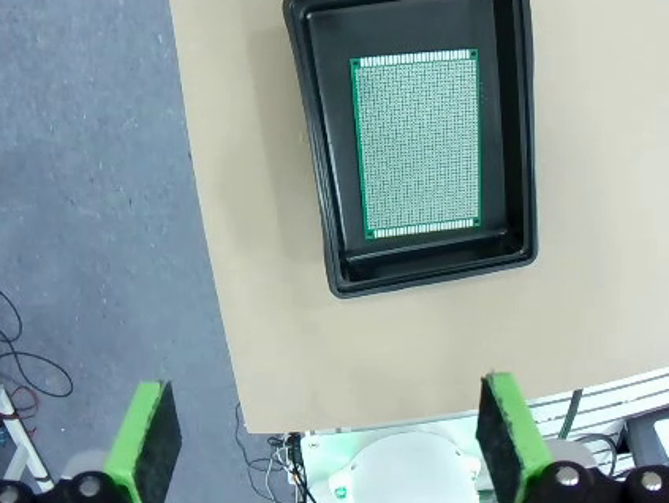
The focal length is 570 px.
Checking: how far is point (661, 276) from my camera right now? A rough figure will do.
42 centimeters
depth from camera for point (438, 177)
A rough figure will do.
36 centimeters
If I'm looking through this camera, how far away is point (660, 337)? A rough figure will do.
45 centimeters
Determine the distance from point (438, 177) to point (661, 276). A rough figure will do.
22 centimeters
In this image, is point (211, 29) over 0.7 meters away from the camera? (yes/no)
no
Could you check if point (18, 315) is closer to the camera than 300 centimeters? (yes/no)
yes
